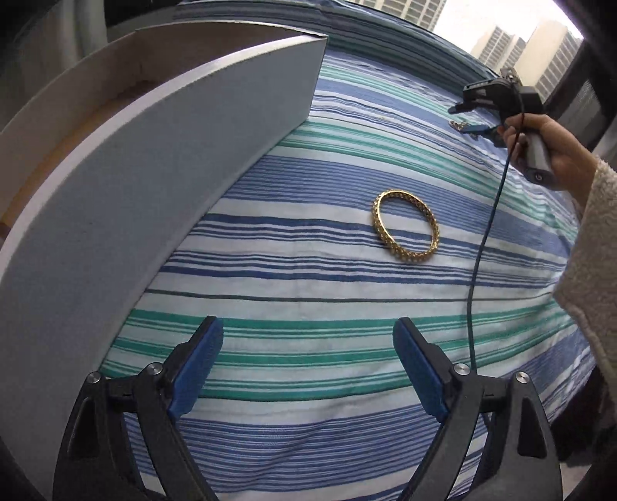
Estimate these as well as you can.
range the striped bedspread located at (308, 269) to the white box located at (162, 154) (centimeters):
11.1
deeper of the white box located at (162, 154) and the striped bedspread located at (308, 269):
striped bedspread
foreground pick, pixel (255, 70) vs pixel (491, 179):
pixel (255, 70)
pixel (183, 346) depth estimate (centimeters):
8.3
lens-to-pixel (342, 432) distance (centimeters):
11.3
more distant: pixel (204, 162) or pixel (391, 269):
pixel (391, 269)
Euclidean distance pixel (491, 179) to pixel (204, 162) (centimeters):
38.1
